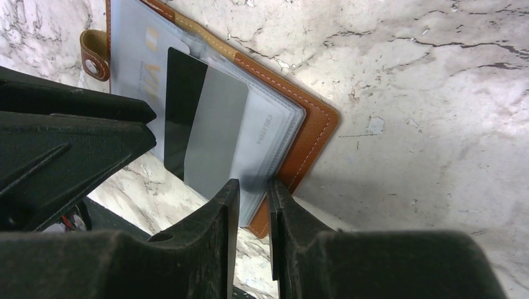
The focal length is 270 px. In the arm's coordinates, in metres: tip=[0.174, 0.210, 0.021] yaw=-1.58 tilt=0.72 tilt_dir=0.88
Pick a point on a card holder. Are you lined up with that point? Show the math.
Card holder: pixel (320, 123)
Where the gripper would land, going straight down: (255, 183)
Offset right in the image ≈ 0.032 m
Offset up in the image ≈ 0.039 m
Image right, in the arm's axes = (cos(yaw), sin(yaw)) = (cos(-1.58), sin(-1.58)) = (-0.009, -1.000)
Image up, in the arm's axes = (-sin(yaw), cos(yaw)) = (1.000, -0.009)
Move = offset right * image right + offset up * image up = 0.032 * (-0.009, -1.000) + 0.039 * (1.000, -0.009) = (0.039, -0.032) m
Target = tip + move = (0.174, 0.210) + (0.039, -0.032) = (0.213, 0.178) m
Distance to move = sqrt(0.039^2 + (-0.032)^2) = 0.050 m
Lined up (within 0.02 m)? 0.050 >= 0.02, so no
